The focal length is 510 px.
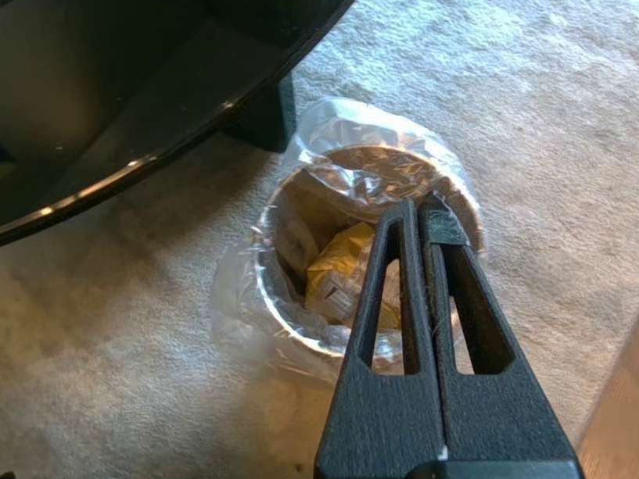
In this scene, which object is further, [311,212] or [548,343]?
[548,343]

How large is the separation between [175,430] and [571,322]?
0.556 meters

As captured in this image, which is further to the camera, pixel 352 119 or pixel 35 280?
pixel 35 280

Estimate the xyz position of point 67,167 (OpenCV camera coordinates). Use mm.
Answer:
(-161, -47, 340)

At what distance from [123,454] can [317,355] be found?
1.362ft

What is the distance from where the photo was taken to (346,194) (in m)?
0.434

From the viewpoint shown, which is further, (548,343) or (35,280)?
(35,280)

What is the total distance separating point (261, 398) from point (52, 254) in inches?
15.24

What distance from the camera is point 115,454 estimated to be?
2.231 ft

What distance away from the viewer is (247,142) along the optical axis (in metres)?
0.805

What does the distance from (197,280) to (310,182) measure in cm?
37.1

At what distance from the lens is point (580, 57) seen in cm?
76.4

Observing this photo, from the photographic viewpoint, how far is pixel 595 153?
0.711 metres

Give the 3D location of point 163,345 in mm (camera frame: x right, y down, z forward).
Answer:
(-215, 149, 725)

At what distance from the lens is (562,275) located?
66.5 cm

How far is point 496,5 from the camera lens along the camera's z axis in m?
0.815

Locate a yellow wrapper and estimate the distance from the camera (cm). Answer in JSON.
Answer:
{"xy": [336, 270], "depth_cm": 47.9}

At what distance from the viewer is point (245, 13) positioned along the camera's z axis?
1.181 feet
